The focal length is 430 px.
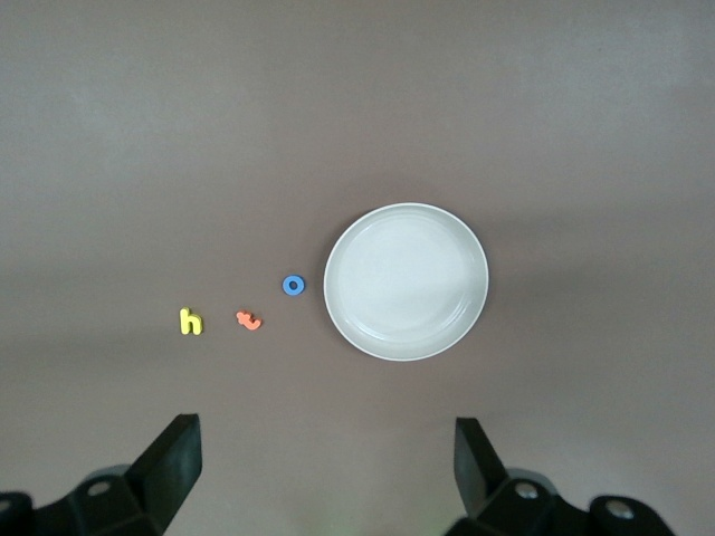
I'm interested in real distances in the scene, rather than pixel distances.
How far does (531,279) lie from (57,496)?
0.711 meters

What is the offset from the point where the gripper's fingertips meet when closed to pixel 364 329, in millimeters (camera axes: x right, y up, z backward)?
(17, -16, -384)

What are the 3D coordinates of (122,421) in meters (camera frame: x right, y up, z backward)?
(-0.318, -0.203, -0.574)

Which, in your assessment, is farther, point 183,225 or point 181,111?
point 183,225

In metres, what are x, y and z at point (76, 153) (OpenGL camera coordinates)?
(-0.319, 0.131, -0.482)

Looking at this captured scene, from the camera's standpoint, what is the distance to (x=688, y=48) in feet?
1.587

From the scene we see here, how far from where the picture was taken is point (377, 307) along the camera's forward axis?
1.786 feet

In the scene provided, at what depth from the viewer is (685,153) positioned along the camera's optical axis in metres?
0.514

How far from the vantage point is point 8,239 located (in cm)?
50.3

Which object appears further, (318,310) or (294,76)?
(318,310)

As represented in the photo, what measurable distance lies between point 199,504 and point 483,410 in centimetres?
42.5

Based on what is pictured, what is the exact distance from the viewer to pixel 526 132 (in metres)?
0.499

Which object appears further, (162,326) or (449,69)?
(162,326)

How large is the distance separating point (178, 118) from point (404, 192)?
26.8 cm

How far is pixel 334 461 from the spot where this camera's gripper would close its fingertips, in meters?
0.489

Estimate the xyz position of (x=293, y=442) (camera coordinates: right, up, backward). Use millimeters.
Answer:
(-92, -239, -594)

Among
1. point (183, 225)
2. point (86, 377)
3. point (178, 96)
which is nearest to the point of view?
point (178, 96)

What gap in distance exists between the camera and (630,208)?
0.529m

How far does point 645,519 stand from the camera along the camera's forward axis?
3.64 inches

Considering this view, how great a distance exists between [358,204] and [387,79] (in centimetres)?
14.2

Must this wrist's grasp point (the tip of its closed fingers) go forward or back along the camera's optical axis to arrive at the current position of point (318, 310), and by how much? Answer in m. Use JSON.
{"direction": "forward", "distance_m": 0.381}

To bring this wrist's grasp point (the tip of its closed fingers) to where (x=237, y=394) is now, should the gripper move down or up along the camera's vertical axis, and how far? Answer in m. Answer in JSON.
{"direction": "down", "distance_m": 0.106}

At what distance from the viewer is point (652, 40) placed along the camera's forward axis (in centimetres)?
47.9

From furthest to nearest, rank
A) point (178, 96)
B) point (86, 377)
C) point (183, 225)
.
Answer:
point (86, 377)
point (183, 225)
point (178, 96)

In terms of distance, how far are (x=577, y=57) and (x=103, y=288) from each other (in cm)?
61.7

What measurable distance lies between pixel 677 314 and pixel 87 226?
753mm

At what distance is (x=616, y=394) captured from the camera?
1.958 ft
